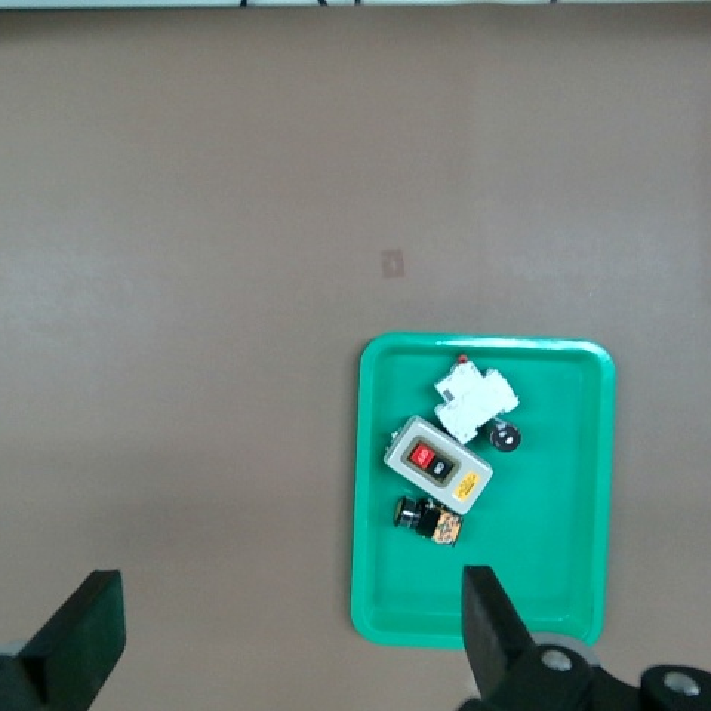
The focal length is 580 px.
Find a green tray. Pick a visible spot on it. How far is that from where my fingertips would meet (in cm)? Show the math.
Where the fingertips would meet: pixel (296, 579), depth ≈ 16.4 cm
Green tray: pixel (536, 526), depth ≈ 61.9 cm
Ahead = object depth − fingertip depth = 61.9 − 16.4 = 45.5 cm
Right of the fingertips ≈ 23.2 cm
Down from the fingertips ≈ 11.6 cm
Distance = √(ahead² + right² + down²) = √(45.5² + 23.2² + 11.6²) = 52.4 cm
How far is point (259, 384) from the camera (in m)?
0.63
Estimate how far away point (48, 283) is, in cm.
64.0
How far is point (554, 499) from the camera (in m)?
0.62
